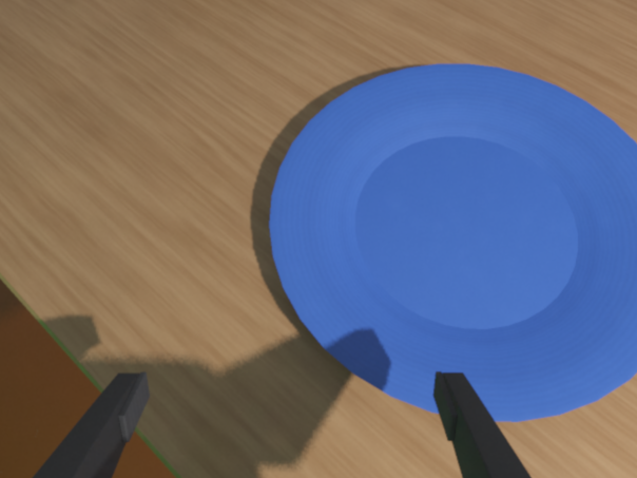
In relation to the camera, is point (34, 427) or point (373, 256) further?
point (34, 427)

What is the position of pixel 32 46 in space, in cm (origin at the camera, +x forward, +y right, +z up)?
(32.2, -18.0, 12.1)

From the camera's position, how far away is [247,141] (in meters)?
0.281

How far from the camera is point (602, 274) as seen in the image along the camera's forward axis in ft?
0.747

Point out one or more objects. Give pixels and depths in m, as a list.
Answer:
- plate (471, 239): 0.244 m

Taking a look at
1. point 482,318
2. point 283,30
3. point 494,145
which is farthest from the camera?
point 283,30

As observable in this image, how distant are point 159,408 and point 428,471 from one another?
11.4cm

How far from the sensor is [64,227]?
0.855ft

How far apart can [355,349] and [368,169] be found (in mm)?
98

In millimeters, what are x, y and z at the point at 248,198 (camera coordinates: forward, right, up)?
(264, -36, 21)

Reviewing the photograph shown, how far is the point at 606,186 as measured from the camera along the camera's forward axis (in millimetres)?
246

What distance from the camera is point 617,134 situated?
0.833ft

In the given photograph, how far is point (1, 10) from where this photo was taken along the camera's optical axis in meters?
0.340

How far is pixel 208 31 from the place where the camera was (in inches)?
12.70

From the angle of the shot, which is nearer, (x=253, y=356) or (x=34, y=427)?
(x=253, y=356)

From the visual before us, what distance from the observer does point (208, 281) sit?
0.799 ft

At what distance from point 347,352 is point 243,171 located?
116 millimetres

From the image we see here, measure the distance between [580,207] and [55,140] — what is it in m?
0.280
